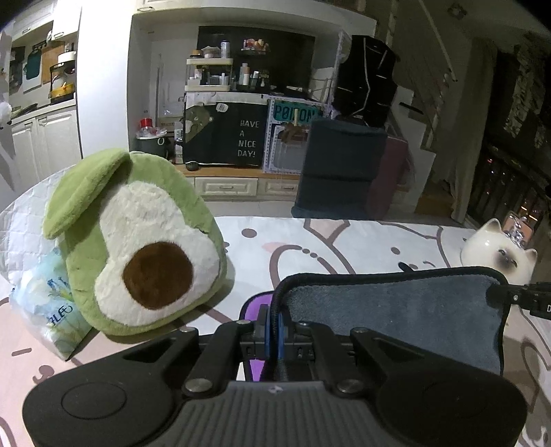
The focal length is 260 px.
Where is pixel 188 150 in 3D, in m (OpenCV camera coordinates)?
(-0.659, -0.770, 1.779)

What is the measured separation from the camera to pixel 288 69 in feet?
5.736

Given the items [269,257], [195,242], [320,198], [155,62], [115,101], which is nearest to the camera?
[195,242]

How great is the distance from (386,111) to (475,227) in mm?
1734

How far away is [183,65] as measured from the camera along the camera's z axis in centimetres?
160.4

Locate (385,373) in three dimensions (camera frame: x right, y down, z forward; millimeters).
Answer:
(31, 35, 62)

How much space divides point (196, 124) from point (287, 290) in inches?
73.70

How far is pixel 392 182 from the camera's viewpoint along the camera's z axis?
1.871 meters

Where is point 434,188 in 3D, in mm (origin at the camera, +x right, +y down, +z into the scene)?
(1839, -717, 2484)

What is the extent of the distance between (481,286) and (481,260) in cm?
24.2

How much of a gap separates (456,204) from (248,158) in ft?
7.664

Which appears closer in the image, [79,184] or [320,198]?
[79,184]

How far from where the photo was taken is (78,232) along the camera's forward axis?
182mm

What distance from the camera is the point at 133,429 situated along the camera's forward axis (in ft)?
0.127

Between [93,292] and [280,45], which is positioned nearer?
[93,292]

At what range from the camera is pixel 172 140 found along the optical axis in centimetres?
182.5

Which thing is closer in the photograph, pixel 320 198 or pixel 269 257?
pixel 269 257

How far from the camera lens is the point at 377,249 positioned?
0.426m

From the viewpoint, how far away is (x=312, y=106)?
165.4 centimetres

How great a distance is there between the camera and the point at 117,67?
115.3cm

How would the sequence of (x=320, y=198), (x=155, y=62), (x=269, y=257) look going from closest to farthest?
(x=269, y=257)
(x=320, y=198)
(x=155, y=62)

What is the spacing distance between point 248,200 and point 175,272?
1.842m

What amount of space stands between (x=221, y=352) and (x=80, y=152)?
2200mm
